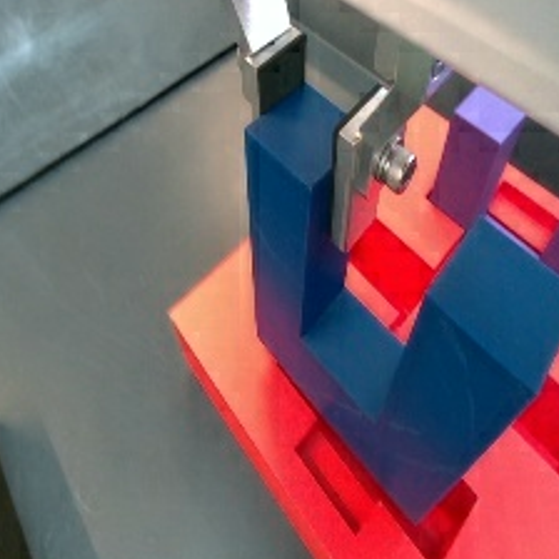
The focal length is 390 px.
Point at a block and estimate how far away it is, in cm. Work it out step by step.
Location: (485, 131)
Endpoints: (446, 147), (501, 169)
Apparent span = √((501 − 446)² + (169 − 147)²) = 59 px
Physical span ≈ 3.3 cm
Depth = focal length × physical span / apparent span = 390 × 3.3 / 59 = 21.8 cm
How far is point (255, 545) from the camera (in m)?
0.22
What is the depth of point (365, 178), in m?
0.12
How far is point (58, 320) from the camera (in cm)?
29.1
